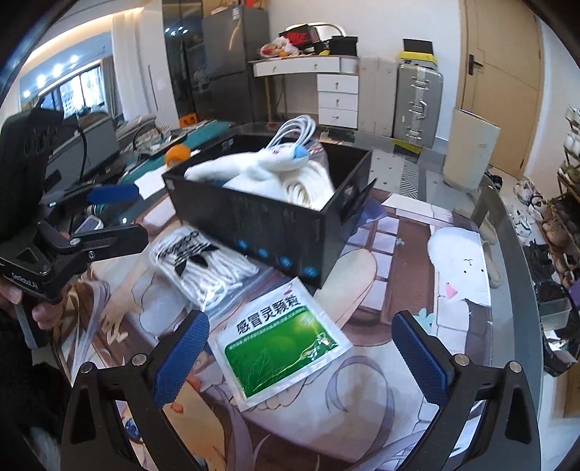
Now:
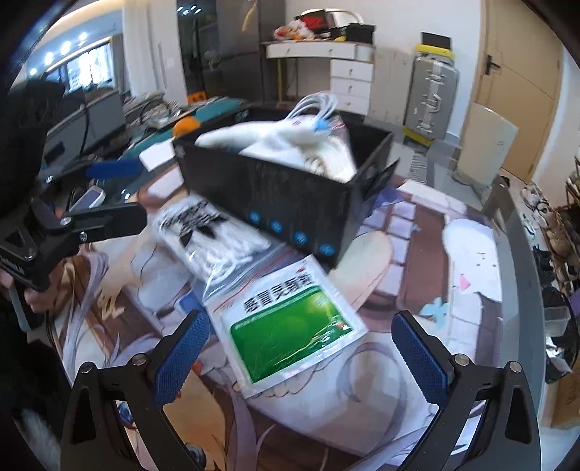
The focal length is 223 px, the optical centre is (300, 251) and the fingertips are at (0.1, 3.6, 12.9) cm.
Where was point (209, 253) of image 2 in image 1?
[202, 280]
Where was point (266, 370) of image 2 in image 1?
[258, 385]
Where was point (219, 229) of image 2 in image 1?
[210, 258]
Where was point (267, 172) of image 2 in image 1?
[249, 203]
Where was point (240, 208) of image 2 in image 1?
[229, 236]
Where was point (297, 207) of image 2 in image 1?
[279, 234]
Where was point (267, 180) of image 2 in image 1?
[250, 211]
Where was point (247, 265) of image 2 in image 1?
[238, 290]
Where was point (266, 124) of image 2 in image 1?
[248, 155]
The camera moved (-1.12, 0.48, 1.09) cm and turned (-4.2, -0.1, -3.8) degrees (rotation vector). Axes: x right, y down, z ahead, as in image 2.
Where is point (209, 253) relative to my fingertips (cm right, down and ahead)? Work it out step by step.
Match in image 1: (202, 280)
Lens distortion: small
Without the rotation = (202, 280) rotated by (4.2, 0.1, 3.8) degrees = (202, 257)
Disparity in x = 202 - 209 = -7 px, too small to triangulate
Estimated depth ≈ 14.6 cm
Right of the camera ≈ -6.3 cm
Down from the camera ≈ 0.1 cm
Offset = (right, down, depth) - fingertips = (-6.3, 0.1, 14.6) - (0.1, 3.6, 12.9) = (-6.4, -3.5, 1.7) cm
Between the fingers? no
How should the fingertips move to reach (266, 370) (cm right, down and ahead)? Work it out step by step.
Match in image 1: (258, 385)
Lens distortion: too large to triangulate
Estimated depth ≈ 11.5 cm
Right of the camera ≈ -2.0 cm
Down from the camera ≈ 6.9 cm
Offset = (right, down, depth) - fingertips = (-2.0, 6.9, 11.5) - (0.1, 3.6, 12.9) = (-2.1, 3.3, -1.4) cm
Between the fingers? no
